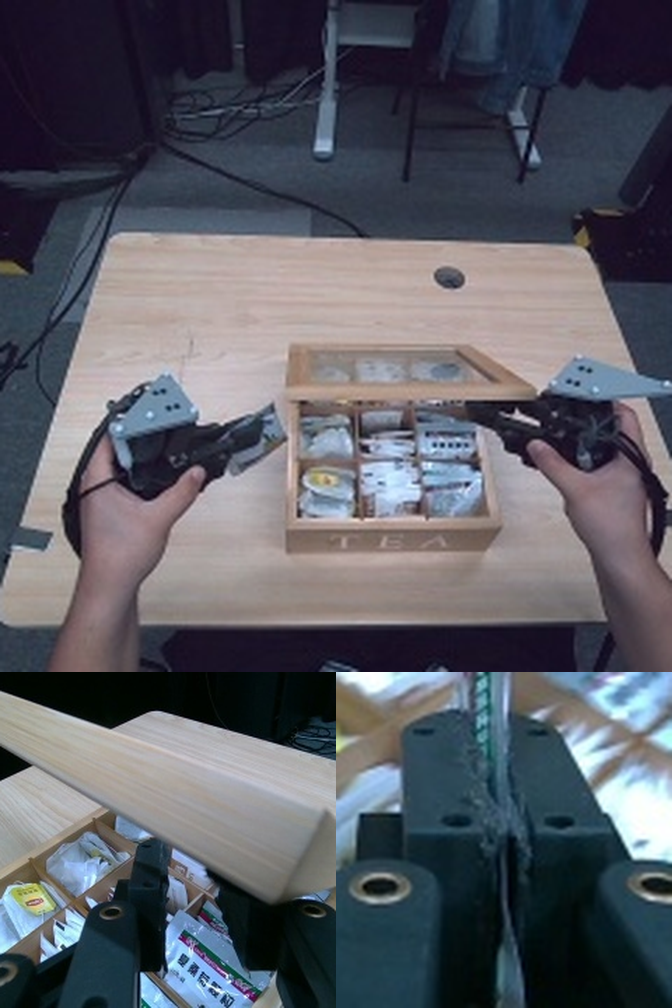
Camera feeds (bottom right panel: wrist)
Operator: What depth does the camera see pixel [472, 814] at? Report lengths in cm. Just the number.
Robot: 9
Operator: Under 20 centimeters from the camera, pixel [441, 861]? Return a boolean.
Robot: true
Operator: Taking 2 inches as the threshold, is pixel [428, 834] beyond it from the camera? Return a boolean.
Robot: true
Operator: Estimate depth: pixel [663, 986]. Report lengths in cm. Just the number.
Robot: 7
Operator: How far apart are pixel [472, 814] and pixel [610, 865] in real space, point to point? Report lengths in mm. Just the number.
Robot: 17
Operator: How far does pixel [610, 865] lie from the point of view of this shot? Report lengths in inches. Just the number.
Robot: 3
